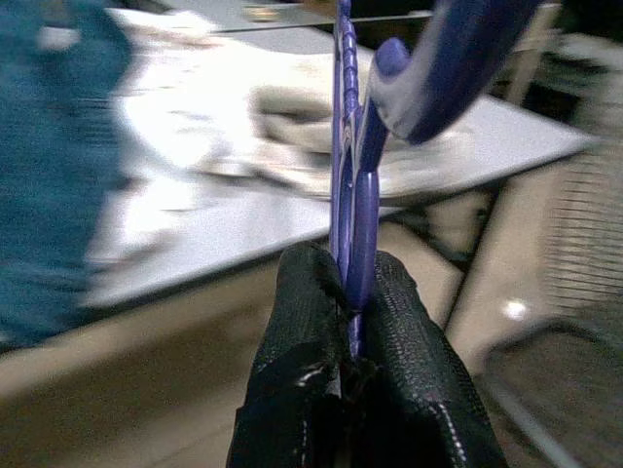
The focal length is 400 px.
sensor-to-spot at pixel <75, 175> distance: 0.245 meters
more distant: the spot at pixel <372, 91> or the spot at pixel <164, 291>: The spot at pixel <164, 291>
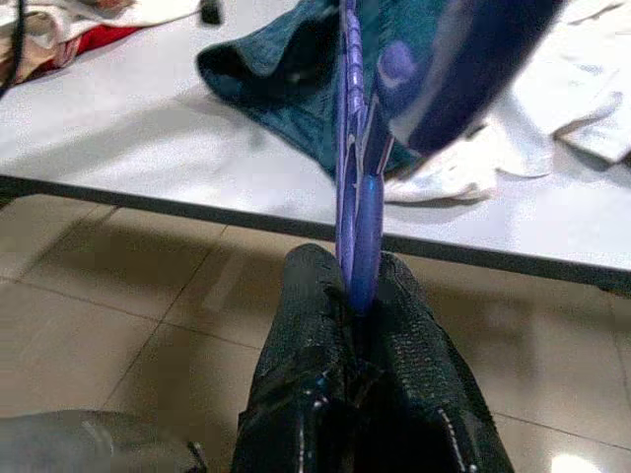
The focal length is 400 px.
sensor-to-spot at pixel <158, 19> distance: 0.524 meters
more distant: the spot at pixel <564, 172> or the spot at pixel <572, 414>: The spot at pixel <572, 414>
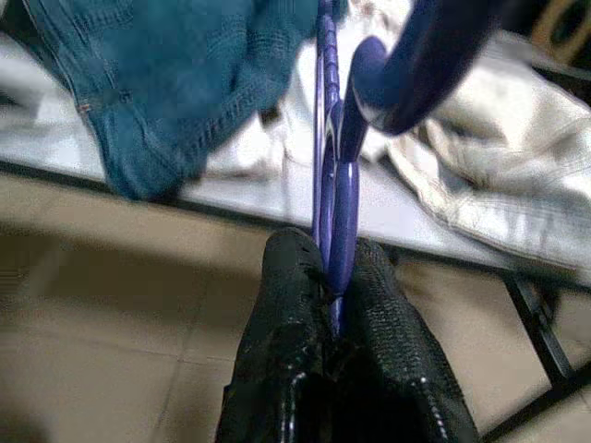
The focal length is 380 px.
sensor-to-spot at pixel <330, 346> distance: 0.060 meters
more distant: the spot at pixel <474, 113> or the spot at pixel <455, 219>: The spot at pixel <474, 113>
